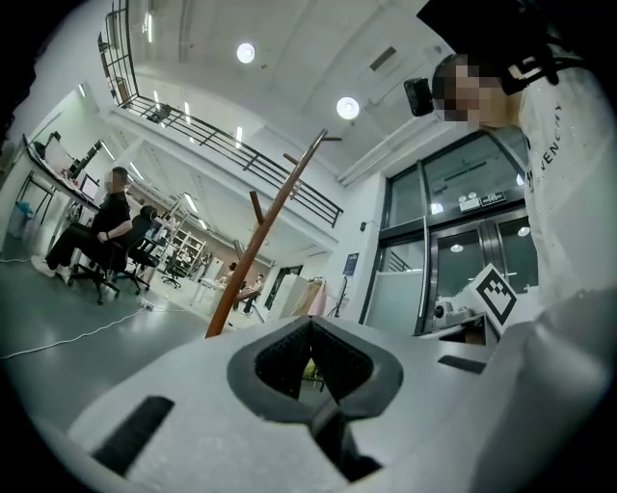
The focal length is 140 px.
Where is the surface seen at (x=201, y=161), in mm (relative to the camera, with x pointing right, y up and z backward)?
(-2182, 1708, -2285)

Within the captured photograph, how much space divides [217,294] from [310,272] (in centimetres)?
247.1

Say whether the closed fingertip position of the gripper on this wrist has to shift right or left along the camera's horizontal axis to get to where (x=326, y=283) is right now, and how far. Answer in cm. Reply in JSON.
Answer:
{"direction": "right", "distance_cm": 26.3}

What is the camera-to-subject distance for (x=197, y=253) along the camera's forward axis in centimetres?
491.9

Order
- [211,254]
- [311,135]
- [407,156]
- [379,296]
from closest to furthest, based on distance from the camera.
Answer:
1. [379,296]
2. [407,156]
3. [311,135]
4. [211,254]

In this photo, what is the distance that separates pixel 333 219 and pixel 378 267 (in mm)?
1753

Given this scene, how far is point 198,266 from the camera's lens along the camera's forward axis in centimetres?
481.5

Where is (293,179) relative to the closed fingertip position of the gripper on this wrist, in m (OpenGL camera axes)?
(-0.062, 0.278, -0.356)

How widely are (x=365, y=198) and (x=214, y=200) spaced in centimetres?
389.5

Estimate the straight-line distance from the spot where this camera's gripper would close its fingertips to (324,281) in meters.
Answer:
2.24

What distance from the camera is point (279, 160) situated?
3.28 meters

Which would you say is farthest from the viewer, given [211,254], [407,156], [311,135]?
[211,254]

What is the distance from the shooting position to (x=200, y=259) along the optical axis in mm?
4920

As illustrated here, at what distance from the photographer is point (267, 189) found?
112.57 inches

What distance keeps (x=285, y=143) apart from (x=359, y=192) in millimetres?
2433

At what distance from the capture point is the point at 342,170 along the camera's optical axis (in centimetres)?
413.4

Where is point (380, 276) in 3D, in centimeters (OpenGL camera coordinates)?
(120.5, -53.0, -230.6)

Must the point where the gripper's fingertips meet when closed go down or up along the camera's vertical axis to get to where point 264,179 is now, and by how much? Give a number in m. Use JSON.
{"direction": "up", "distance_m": 1.494}

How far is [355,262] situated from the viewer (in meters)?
2.53

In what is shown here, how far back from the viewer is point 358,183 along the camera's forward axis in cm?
386.5

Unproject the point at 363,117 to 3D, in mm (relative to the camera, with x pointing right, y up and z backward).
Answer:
(1293, 3047, -2674)

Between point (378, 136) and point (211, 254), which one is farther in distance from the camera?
point (211, 254)

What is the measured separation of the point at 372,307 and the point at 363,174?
10.976 feet

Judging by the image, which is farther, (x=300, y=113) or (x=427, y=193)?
(x=300, y=113)

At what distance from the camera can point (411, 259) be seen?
2.04 metres

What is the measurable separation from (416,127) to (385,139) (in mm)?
773
